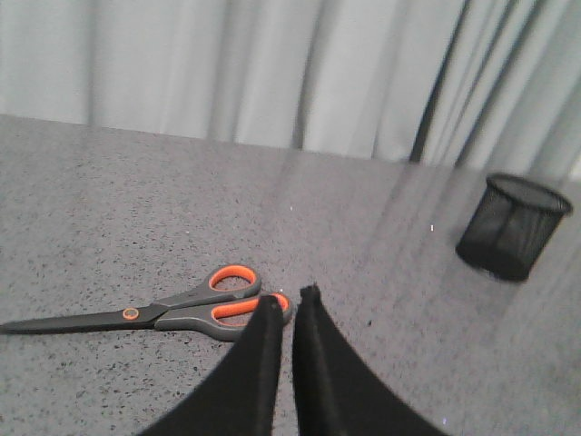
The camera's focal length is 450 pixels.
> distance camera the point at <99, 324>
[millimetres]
~300 millimeters
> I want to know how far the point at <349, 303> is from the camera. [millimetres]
~395 millimeters
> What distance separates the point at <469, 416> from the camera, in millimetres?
~314 millimeters
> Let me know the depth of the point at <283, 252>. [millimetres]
~443 millimeters
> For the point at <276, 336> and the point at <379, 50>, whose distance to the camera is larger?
the point at <379, 50>
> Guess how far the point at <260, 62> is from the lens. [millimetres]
~614 millimeters
